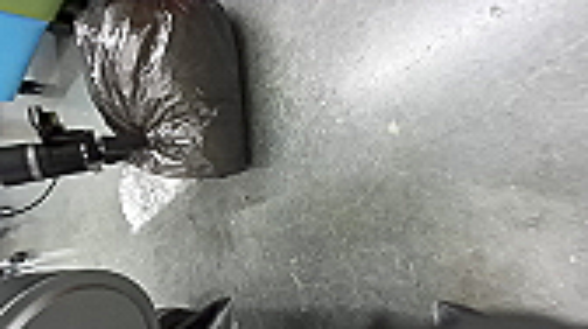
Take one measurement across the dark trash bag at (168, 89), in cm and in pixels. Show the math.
True span ≈ 22.0 cm
Edge pixels: (92, 89), (239, 89)
Span in the image = 239 - 92 = 147 px
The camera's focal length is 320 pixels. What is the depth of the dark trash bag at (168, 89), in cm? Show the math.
Distance = focal length × true span / span in the image = 320 × 22.0 / 147 = 47.9 cm
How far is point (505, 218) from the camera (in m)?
0.339
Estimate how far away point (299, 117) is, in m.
0.503
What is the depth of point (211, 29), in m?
0.485
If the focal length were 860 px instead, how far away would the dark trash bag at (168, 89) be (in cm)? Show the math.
Distance = focal length × true span / span in the image = 860 × 22.0 / 147 = 128.7 cm
